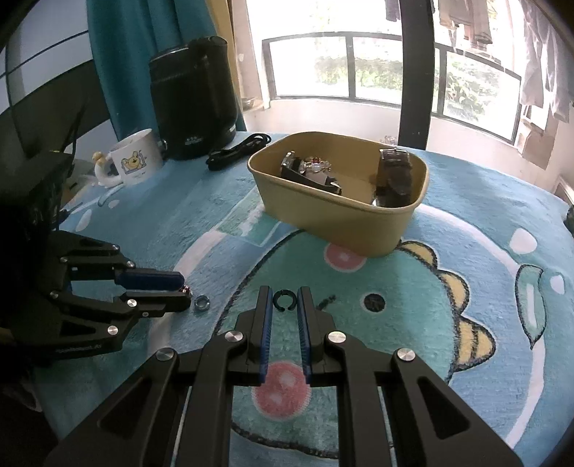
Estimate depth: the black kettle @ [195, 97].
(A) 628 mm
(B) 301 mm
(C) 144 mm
B
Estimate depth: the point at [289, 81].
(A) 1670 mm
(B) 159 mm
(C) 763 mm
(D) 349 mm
A
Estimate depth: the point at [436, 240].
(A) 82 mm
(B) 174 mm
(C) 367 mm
B
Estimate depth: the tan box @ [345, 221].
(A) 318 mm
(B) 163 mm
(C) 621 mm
B
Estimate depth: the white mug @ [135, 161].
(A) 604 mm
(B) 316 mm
B
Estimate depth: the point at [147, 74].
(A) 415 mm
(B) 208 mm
A
